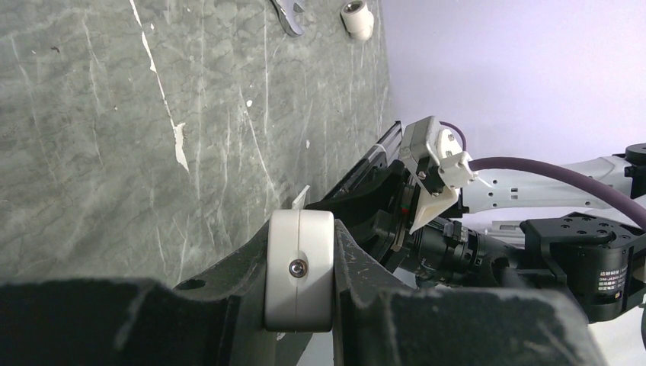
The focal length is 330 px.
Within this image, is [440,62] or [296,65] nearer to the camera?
[296,65]

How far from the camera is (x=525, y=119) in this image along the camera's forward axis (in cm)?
66.4

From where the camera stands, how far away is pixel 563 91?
61.8cm

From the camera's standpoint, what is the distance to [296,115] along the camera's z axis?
0.354m

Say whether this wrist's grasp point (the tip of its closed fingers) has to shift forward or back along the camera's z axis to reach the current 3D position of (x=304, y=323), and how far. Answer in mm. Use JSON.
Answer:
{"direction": "back", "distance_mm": 52}

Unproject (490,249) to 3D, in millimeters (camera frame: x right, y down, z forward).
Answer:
(146, 56, 284)

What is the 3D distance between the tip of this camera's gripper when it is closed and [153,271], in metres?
0.112

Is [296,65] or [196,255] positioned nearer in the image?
[196,255]

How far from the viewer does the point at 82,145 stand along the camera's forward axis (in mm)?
163

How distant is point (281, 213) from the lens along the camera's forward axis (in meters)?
0.107

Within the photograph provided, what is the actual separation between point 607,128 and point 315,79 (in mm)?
585

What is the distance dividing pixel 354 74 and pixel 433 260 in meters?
0.337

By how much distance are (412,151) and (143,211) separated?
178 mm

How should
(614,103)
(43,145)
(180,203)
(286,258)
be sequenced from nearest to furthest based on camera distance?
(286,258) → (43,145) → (180,203) → (614,103)

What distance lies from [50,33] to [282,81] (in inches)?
7.85

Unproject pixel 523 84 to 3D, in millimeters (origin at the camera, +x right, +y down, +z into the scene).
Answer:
(396, -198, 640)

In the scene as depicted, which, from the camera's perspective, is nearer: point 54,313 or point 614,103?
point 54,313

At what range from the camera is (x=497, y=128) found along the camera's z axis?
69.6cm

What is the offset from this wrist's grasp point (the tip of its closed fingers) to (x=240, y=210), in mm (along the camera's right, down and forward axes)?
(-61, 4, 121)

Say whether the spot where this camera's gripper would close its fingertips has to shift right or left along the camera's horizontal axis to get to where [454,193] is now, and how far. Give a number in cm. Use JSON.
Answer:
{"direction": "right", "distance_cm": 10.6}

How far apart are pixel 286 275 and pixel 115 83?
0.154 meters

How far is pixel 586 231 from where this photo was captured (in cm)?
26.4

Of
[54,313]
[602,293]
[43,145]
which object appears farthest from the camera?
[602,293]

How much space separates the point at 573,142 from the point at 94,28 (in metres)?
0.776

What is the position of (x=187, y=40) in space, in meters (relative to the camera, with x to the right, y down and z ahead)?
(-0.092, -0.099, 0.222)

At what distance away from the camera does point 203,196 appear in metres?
0.233

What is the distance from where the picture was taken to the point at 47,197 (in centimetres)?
14.9
